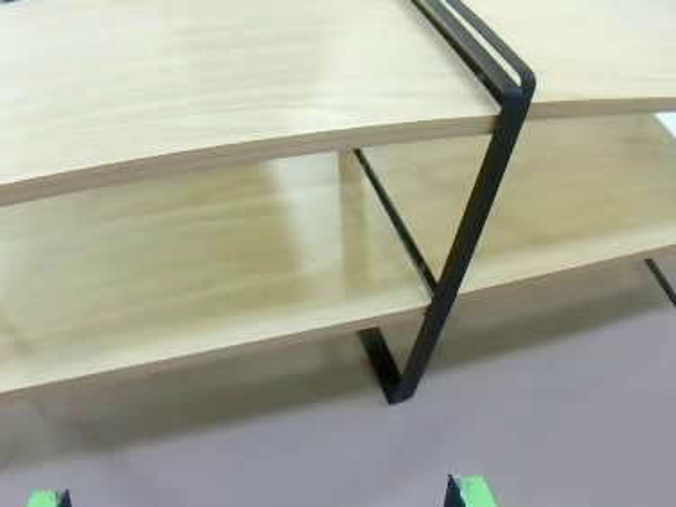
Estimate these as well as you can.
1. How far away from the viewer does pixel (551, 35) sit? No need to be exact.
0.43 m
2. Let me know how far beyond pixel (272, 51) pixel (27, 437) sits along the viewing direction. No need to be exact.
0.16 m
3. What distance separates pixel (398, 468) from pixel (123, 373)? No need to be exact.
0.28 m
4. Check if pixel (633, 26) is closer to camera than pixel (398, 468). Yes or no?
yes
